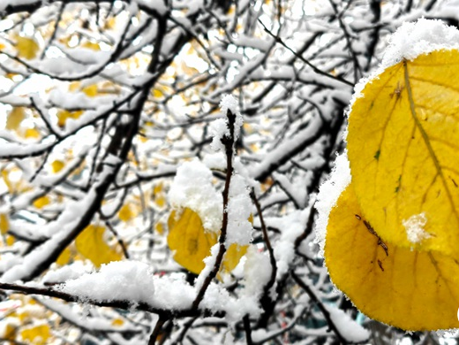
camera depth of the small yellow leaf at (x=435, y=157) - 5.6 in
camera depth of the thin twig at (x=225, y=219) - 9.0 in
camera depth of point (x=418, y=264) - 6.4 in
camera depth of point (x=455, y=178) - 5.4 in
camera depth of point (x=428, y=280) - 6.3 in
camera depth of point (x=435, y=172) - 5.5 in
